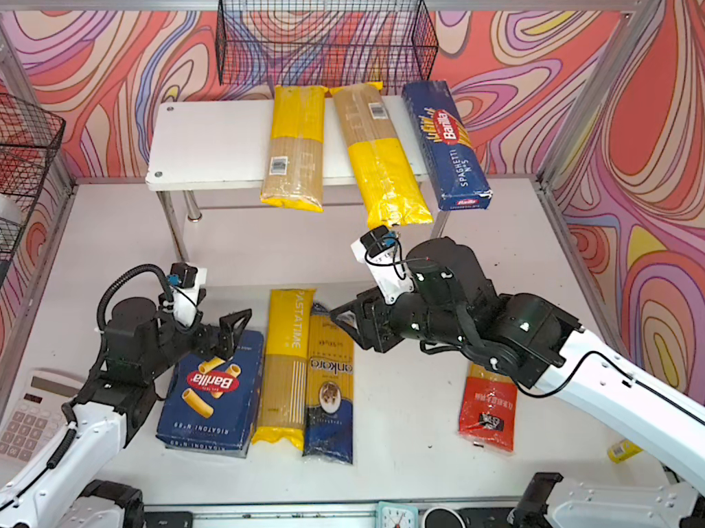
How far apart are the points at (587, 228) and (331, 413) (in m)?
0.73
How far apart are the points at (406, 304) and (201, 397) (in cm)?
39.9
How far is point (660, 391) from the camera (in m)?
0.45
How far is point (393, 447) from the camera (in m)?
0.84
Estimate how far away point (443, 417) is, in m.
0.87
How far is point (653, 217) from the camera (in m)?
0.92
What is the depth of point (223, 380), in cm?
83.7
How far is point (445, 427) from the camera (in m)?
0.86
